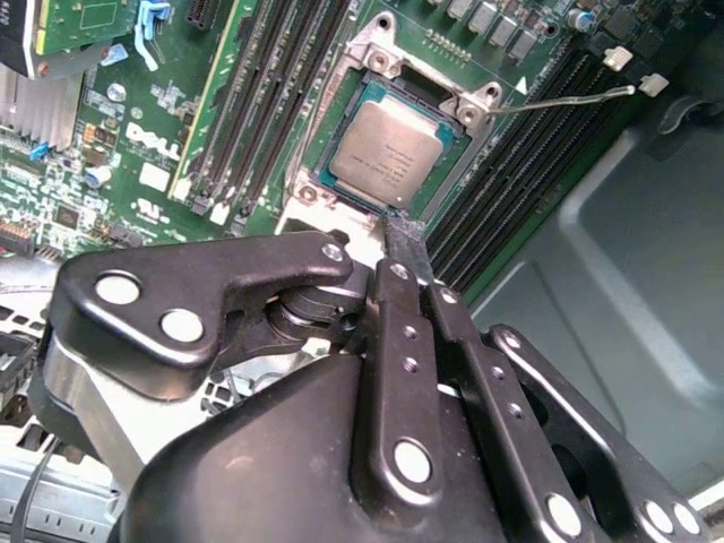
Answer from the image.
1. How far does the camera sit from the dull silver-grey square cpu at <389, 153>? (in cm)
20.7 centimeters
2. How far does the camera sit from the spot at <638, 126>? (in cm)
20.4 centimeters
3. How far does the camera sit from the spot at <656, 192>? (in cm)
18.2 centimeters
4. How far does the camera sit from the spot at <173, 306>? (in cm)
7.1 centimeters
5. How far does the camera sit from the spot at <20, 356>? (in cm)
22.1 centimeters
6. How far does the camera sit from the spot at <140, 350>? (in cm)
6.3 centimeters
